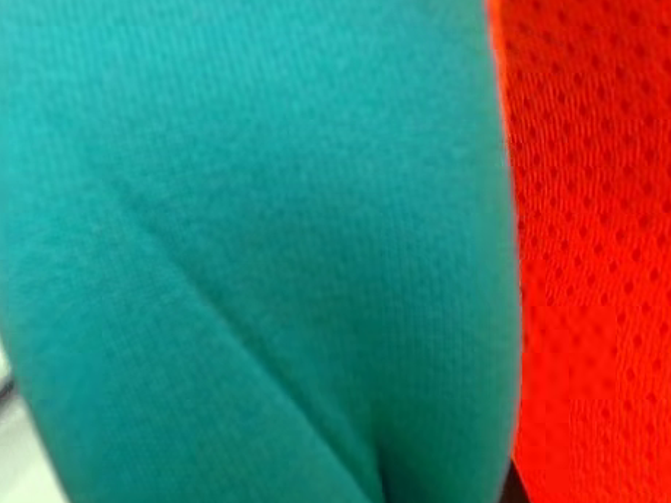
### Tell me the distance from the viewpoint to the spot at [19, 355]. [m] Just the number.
0.055

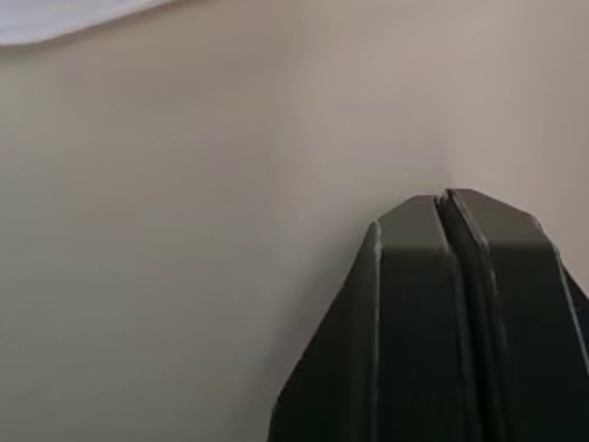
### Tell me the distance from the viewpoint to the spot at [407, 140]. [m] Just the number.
0.103

